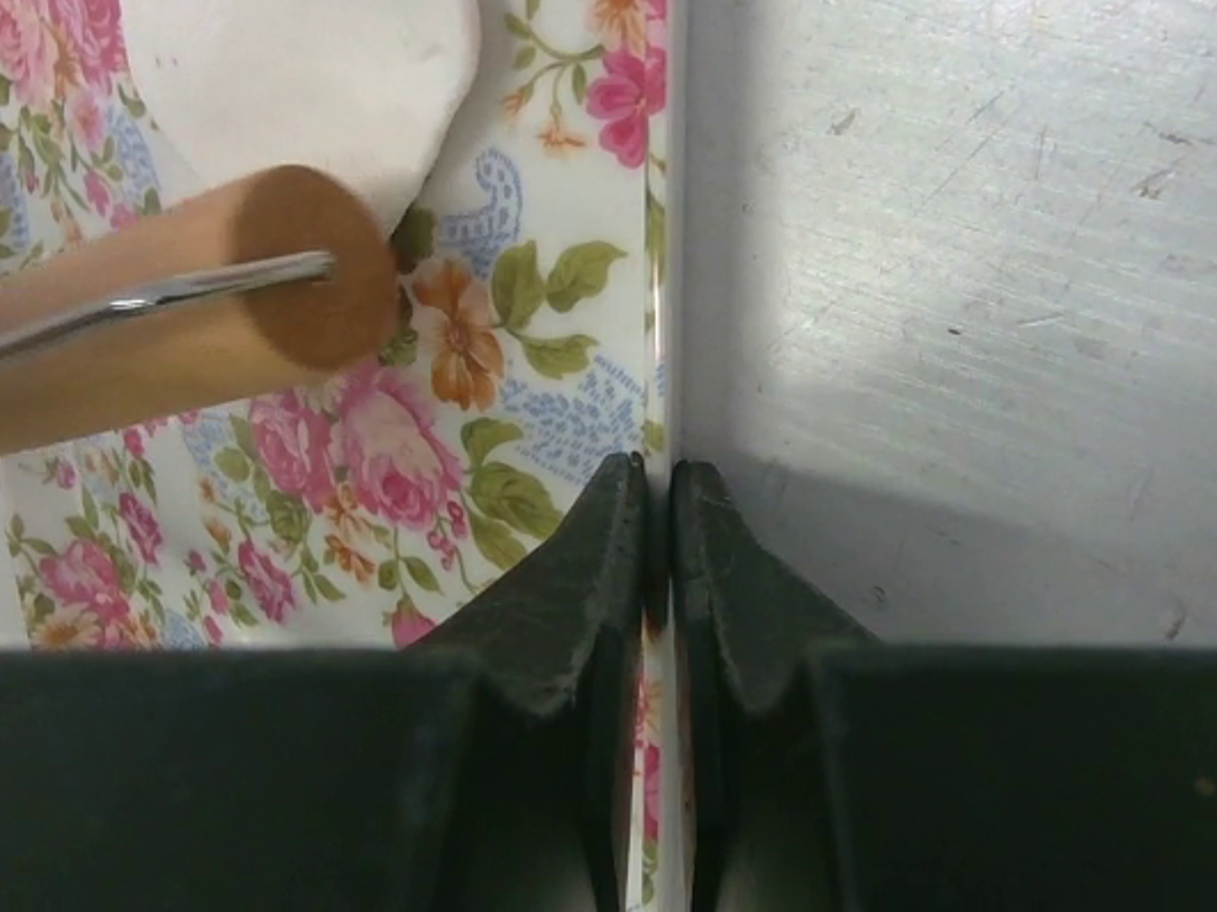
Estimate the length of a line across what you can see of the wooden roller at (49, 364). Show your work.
Real span ≈ 2.8 cm
Opposite edges: (27, 272), (68, 439)
Span in the image = √((68 - 27)² + (439 - 272)²) = 172 px
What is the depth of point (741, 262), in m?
0.14
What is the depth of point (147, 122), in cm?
20.1
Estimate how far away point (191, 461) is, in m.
0.22
